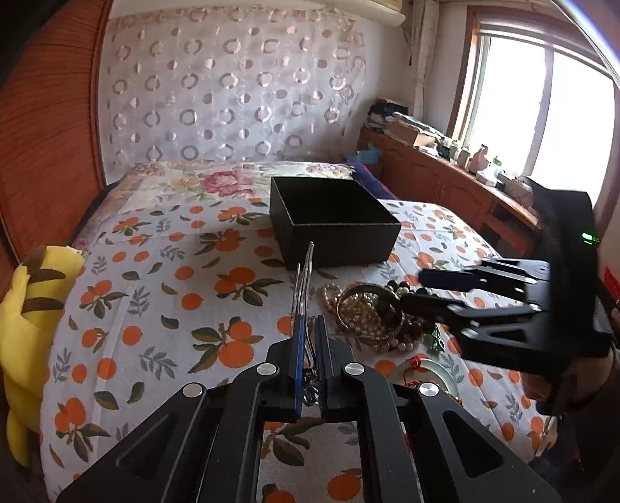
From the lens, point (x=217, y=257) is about 0.251 meters away.
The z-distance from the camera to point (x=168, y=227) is 0.280 meters.
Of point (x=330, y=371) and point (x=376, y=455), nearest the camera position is point (x=376, y=455).
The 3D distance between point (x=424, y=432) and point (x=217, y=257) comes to 0.250 meters.
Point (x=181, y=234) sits 0.272 meters from the camera.
